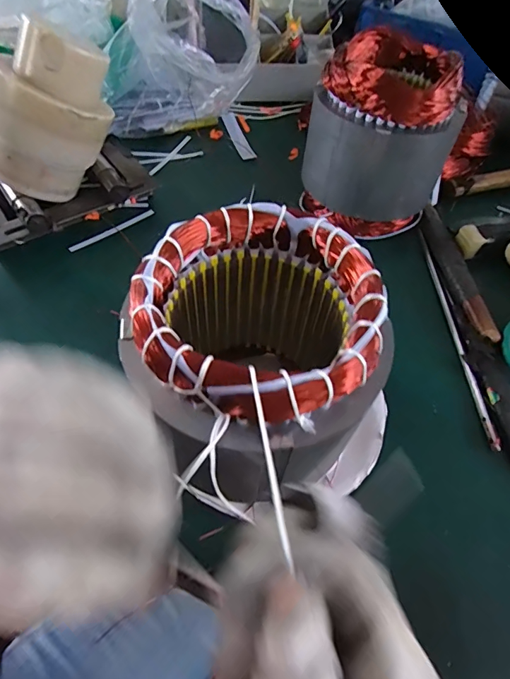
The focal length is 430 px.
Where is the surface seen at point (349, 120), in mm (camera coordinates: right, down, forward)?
(94, -218, 425)

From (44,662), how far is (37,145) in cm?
49.2

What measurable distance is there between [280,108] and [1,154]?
1.417ft

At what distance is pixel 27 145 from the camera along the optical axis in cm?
41.6

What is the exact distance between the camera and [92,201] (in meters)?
0.486

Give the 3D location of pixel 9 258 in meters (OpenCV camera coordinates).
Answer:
(-0.275, -0.090, 0.477)

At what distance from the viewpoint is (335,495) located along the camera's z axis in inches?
6.51

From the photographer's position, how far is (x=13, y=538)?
0.381 feet

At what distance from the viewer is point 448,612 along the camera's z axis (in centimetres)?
29.1

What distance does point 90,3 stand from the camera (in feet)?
1.883

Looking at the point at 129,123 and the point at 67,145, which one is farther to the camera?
the point at 129,123

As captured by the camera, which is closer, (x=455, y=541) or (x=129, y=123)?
(x=455, y=541)

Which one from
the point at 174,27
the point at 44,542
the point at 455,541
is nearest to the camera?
the point at 44,542

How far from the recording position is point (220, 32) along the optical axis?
1.919ft

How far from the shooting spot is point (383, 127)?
1.363 feet

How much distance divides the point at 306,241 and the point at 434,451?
22.0cm

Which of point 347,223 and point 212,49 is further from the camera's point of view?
point 212,49

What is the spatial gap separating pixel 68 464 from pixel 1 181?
1.465 feet

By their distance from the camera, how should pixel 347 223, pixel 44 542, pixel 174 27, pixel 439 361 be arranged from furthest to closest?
pixel 174 27, pixel 347 223, pixel 439 361, pixel 44 542

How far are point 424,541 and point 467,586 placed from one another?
3.8 centimetres

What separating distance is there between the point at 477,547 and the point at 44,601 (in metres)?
0.308

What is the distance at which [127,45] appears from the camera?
1.791 feet

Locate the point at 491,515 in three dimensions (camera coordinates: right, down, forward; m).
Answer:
(0.183, 0.136, 0.330)
